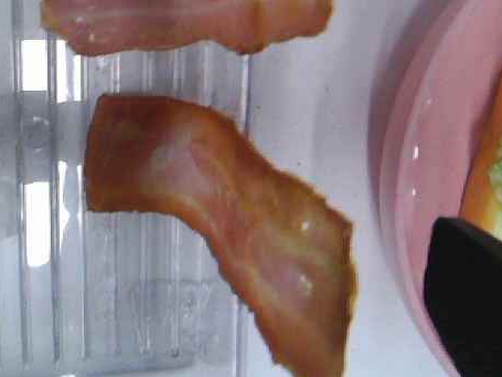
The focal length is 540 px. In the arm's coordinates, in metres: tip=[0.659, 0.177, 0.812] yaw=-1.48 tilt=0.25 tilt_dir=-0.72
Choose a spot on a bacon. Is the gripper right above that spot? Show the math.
Bacon: at (221, 229)
Where the gripper would land: (168, 172)
Offset right in the picture ~ 0.013 m
Offset up in the picture ~ -0.011 m
Picture right, in the arm's axes = (cos(yaw), sin(yaw)) = (cos(-1.48), sin(-1.48)) = (0.091, -0.996)
Picture up, in the arm's axes = (-sin(yaw), cos(yaw)) = (0.996, 0.091)
Move = offset right * picture right + offset up * picture up = 0.013 * (0.091, -0.996) + (-0.011) * (0.996, 0.091) = (-0.010, -0.014) m
Goal = tip + move = (0.659, 0.177) + (-0.010, -0.014) = (0.649, 0.163) m
Distance to move = sqrt((-0.010)**2 + (-0.014)**2) = 0.017 m
Lined up (within 0.02 m)? 0.017 < 0.02, so yes
